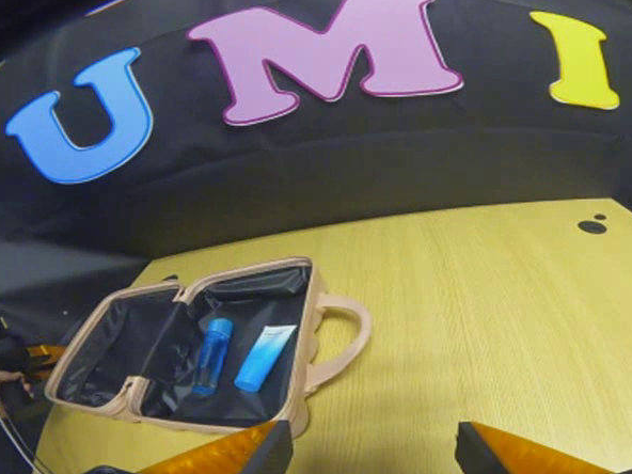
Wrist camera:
- Given the point at (190,470) and the tabletop located at (535,338), return the one farther from the camera.
- the tabletop located at (535,338)
- Is the point at (367,187) less than 20 centimeters out from the lens?
- no
- In terms of depth, which comes first from the camera: the point at (247,237) or the point at (557,133)?
- the point at (557,133)
- how far the point at (575,144) from the point at (190,470)
- about 70.8 centimeters
- Depth-wise, how much farther is the point at (226,253) than the point at (575,144)?
- about 24.5 centimeters
- Tell me the distance from the viewpoint to the point at (561,432).
- about 17.7 centimeters
